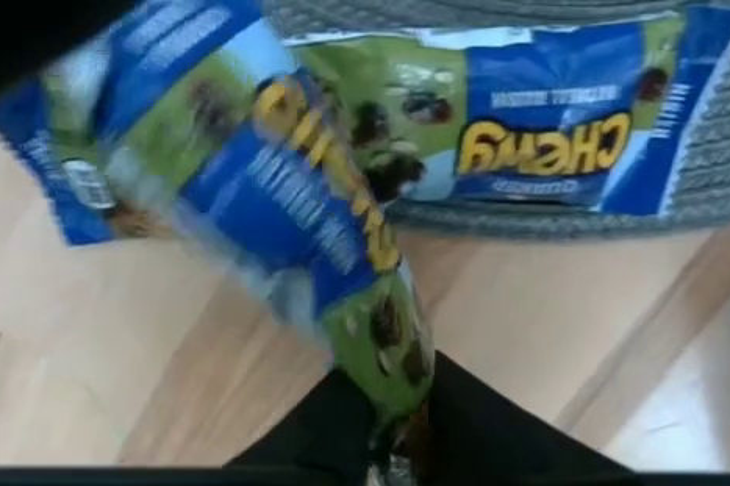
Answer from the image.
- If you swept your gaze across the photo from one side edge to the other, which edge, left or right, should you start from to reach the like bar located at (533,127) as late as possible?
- Left.
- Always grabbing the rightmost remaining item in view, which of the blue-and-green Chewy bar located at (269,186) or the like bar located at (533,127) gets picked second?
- The blue-and-green Chewy bar.
